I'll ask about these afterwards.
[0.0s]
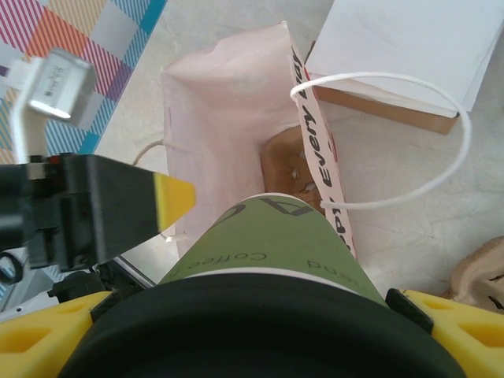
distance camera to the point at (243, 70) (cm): 26.6
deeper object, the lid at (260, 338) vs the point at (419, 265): point at (419, 265)
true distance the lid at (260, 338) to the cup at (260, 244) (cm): 2.9
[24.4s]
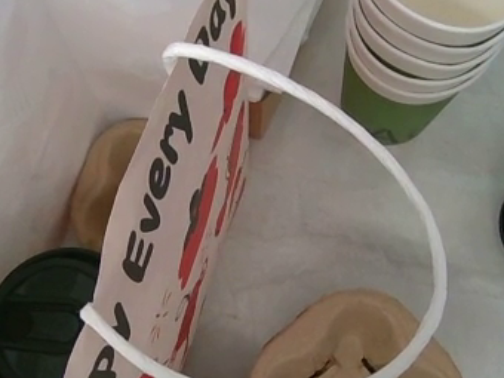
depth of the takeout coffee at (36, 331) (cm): 28.6
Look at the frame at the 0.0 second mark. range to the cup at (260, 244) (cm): 7.9
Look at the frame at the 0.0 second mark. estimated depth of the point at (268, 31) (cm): 23.2
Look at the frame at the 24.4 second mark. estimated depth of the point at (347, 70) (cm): 39.0
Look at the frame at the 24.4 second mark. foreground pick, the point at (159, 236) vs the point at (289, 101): point at (159, 236)
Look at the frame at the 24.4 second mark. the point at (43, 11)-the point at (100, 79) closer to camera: point at (43, 11)
